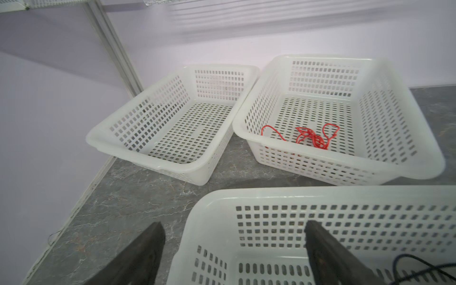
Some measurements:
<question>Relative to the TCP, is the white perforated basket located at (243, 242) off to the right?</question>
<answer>Yes</answer>
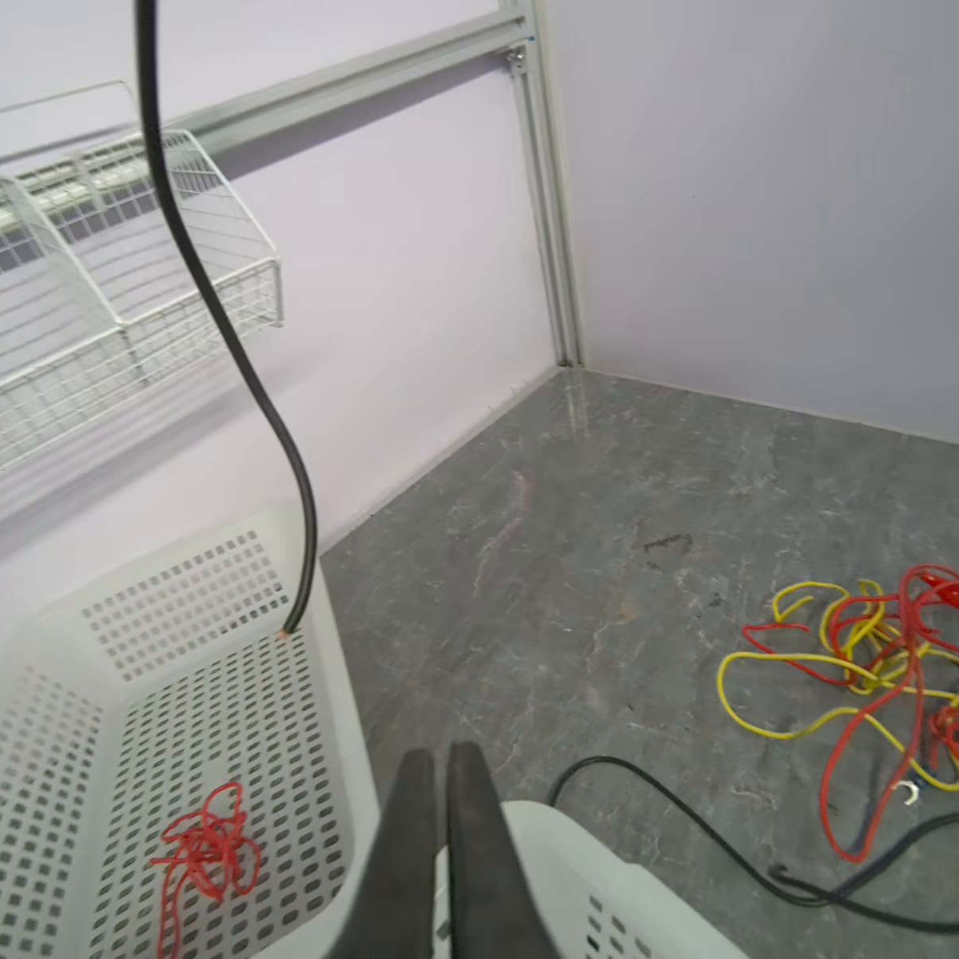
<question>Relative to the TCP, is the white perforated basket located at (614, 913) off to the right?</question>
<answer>Yes</answer>
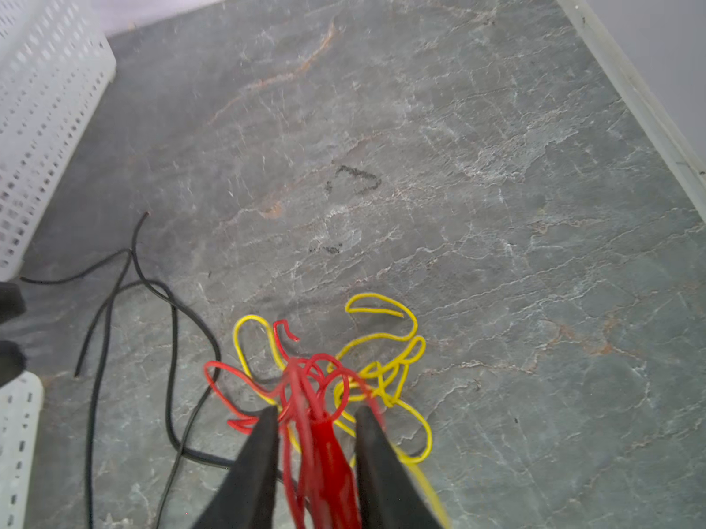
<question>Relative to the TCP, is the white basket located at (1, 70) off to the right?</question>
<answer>No</answer>
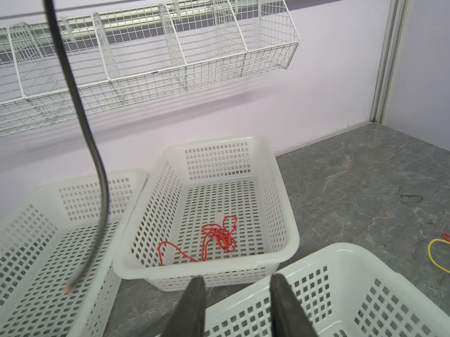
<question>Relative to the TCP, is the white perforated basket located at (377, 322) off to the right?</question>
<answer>Yes</answer>
